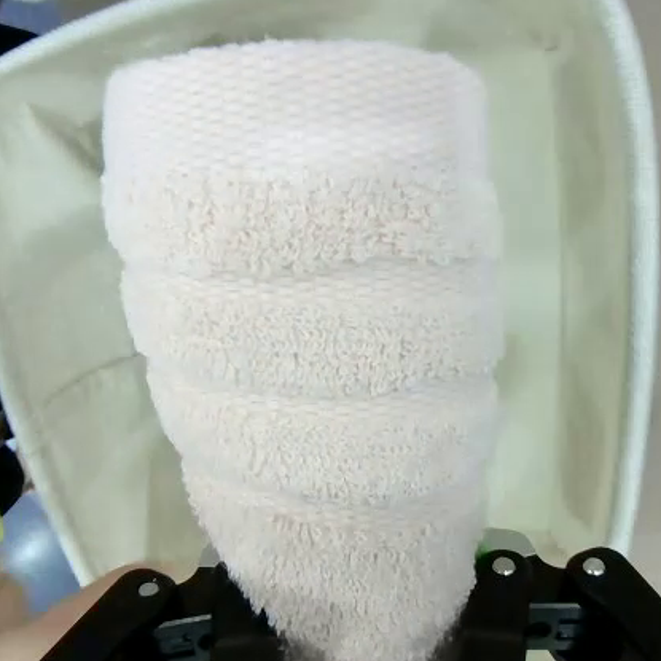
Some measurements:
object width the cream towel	5.8 cm.
